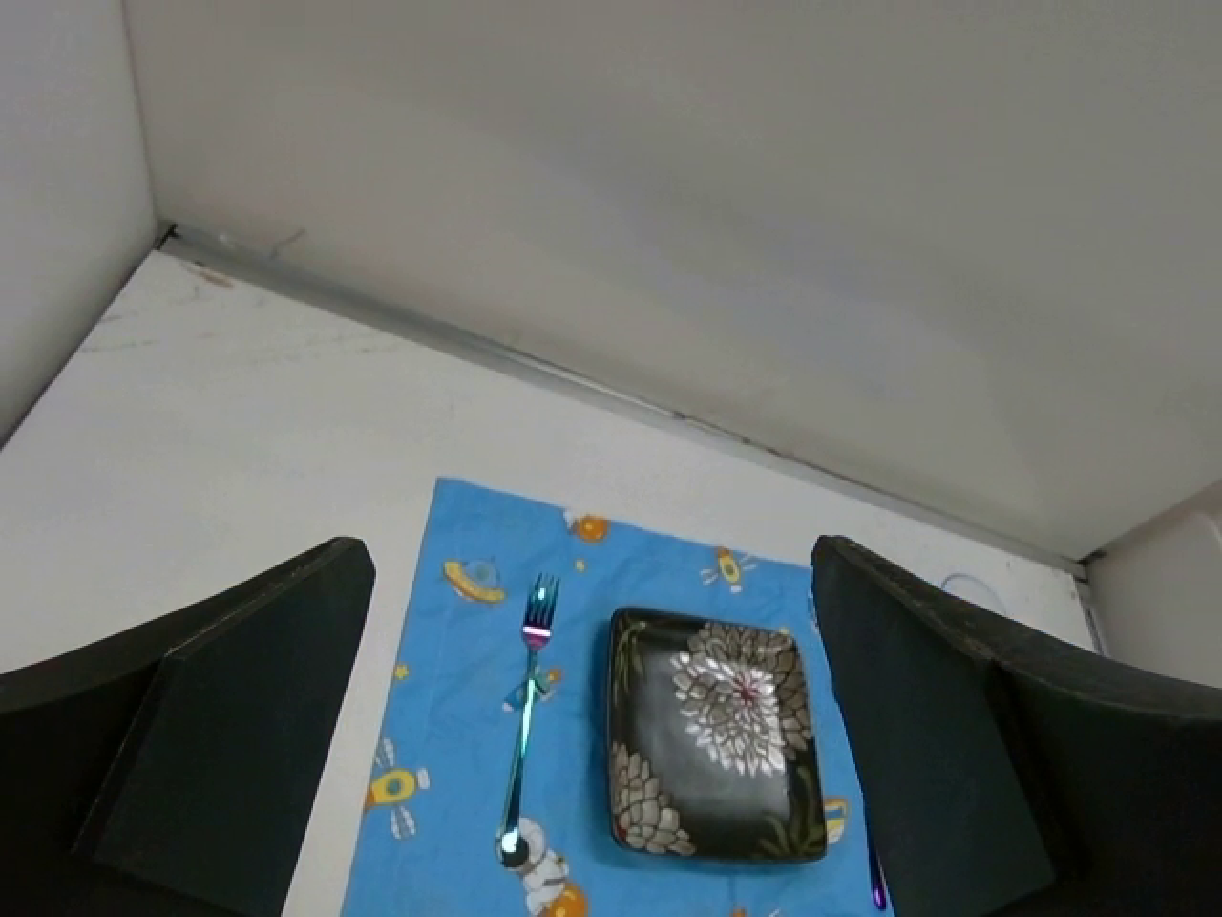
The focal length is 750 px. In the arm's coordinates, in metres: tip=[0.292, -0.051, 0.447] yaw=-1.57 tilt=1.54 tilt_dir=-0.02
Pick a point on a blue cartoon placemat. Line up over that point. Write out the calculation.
Blue cartoon placemat: pixel (426, 851)
Where the gripper would land: (340, 875)
Offset right in the image ≈ 0.053 m
Offset up in the image ≈ 0.018 m
Image right, in the arm's axes = (cos(yaw), sin(yaw)) = (cos(-1.57), sin(-1.57)) = (0.001, -1.000)
Image up, in the arm's axes = (-sin(yaw), cos(yaw)) = (1.000, 0.001)
Move = offset right × image right + offset up × image up = 0.053 × (0.001, -1.000) + 0.018 × (1.000, 0.001) = (0.018, -0.053) m
New position = tip + move = (0.292, -0.051) + (0.018, -0.053) = (0.310, -0.104) m
Distance to move = √(0.018² + (-0.053)²) = 0.056 m
Already lined up (within 0.02 m)? 0.056 ≥ 0.02, so no
